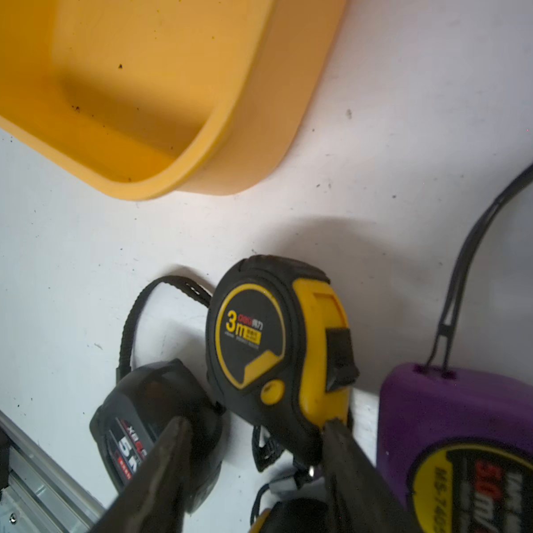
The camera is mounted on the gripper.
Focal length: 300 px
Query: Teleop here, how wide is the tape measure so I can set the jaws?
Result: 6.4cm.
